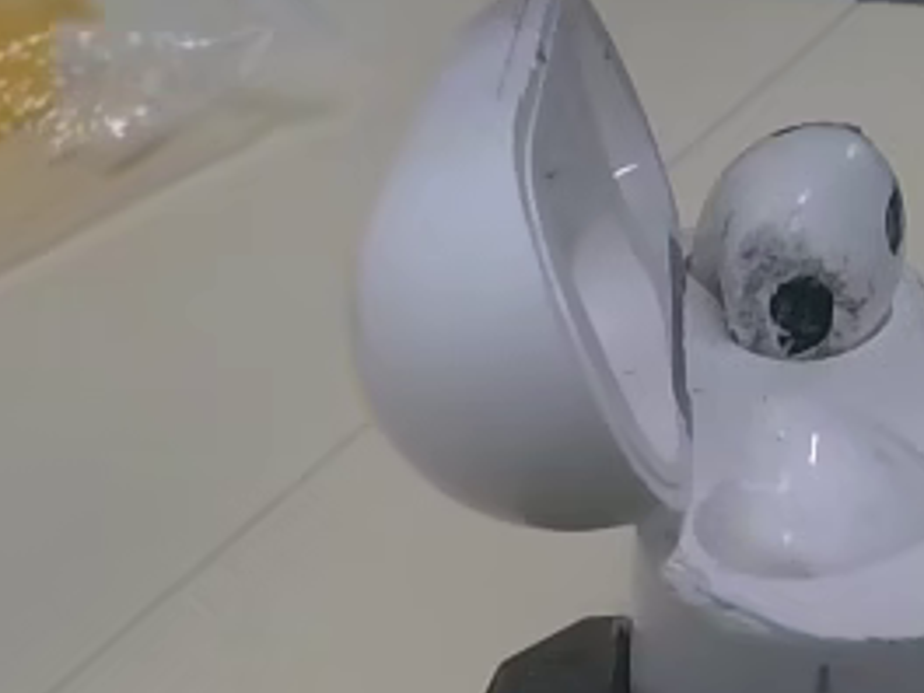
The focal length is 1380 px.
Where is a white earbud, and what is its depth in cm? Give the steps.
Pixel: (799, 236)
Opposite edges: (750, 148), (862, 341)
Span in the image = √((862 - 750)² + (341 - 148)²) = 223 px
Real span ≈ 1.3 cm
Depth = focal length · real span / span in the image = 1380 · 1.3 / 223 = 8.0 cm
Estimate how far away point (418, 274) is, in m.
0.064
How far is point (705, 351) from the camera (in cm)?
7.7
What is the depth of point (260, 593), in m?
0.269
